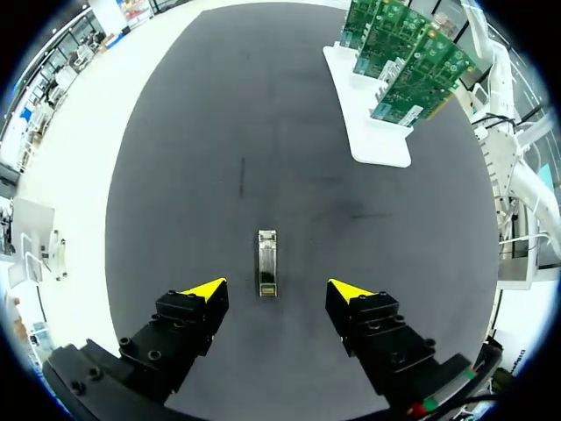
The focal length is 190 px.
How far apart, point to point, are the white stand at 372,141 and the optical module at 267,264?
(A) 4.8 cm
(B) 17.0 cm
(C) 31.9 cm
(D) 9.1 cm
B
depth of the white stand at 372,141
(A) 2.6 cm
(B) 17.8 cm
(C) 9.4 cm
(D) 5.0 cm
B
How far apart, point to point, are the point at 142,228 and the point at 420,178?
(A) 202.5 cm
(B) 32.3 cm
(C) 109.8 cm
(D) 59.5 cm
B
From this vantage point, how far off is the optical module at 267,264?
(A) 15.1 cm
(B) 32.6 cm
A
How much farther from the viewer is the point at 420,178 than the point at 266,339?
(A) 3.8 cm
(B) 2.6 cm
A
